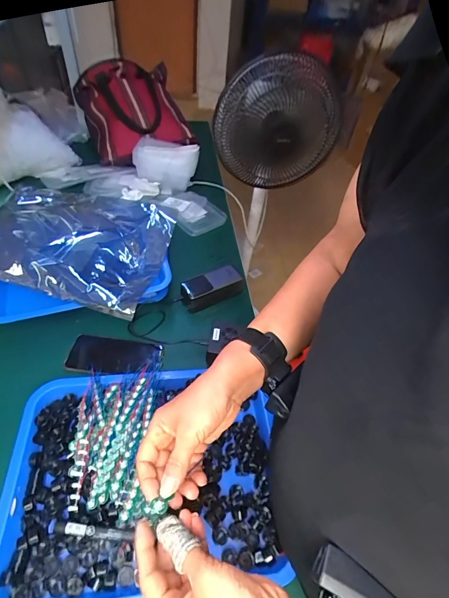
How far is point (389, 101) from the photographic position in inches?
11.07

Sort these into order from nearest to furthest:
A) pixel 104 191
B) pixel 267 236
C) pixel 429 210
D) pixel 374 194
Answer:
pixel 429 210 → pixel 374 194 → pixel 104 191 → pixel 267 236

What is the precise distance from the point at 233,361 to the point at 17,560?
370 millimetres

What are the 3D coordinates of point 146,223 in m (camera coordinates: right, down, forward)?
(-0.162, -0.157, 0.706)

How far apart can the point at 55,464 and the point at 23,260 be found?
0.374 metres

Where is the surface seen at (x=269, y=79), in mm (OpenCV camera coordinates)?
(98, -482, 748)

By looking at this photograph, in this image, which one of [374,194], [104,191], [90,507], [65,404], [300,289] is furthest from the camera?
[104,191]

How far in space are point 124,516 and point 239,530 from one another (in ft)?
0.509

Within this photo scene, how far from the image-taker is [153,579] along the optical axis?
27.4 centimetres

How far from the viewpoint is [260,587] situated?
9.88 inches

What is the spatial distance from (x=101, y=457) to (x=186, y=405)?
0.207 meters

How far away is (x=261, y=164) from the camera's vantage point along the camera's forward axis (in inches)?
32.07

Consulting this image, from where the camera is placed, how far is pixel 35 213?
2.229 ft

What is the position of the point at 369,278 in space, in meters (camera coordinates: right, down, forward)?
(0.114, -0.016, 0.266)

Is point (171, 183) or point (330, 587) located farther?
point (171, 183)

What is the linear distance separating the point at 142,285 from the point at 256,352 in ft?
1.164

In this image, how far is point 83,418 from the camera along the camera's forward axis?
508 mm

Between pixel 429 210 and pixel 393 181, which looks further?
pixel 393 181

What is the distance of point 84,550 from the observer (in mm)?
430

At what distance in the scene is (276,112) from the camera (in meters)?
0.767

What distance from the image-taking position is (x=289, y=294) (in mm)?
399

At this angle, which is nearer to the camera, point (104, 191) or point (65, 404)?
point (65, 404)

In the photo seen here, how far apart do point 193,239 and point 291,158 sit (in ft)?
1.032
